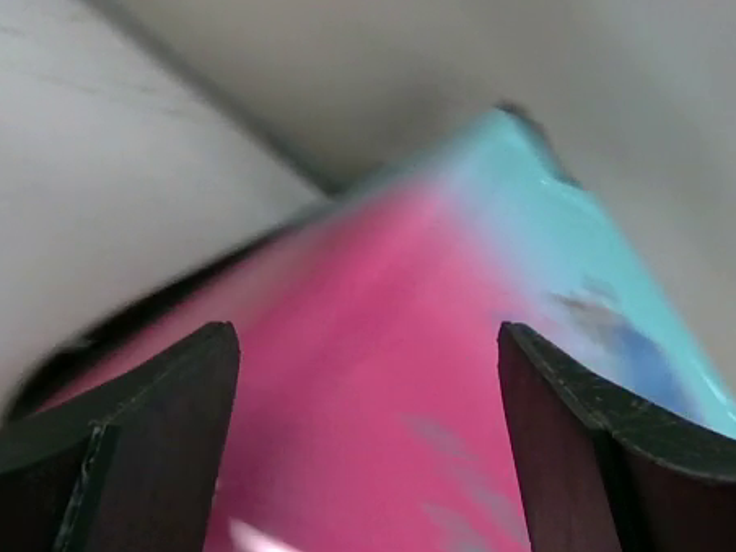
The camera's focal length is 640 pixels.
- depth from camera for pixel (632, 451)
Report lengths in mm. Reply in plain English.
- The camera is separated from pixel (632, 451) by 71 mm.
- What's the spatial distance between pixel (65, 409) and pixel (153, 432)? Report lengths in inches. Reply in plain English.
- The segment joining pixel (65, 409) and pixel (153, 432) has a length of 0.5 in.
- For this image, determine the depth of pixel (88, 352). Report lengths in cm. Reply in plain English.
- Pixel (88, 352) lies at roughly 39.6 cm from the camera.
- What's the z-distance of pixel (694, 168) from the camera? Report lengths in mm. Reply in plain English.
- The z-distance from the camera to pixel (694, 168) is 526 mm.
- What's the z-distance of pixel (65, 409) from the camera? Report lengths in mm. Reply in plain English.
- The range from the camera to pixel (65, 409) is 95 mm.
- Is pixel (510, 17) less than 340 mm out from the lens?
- No
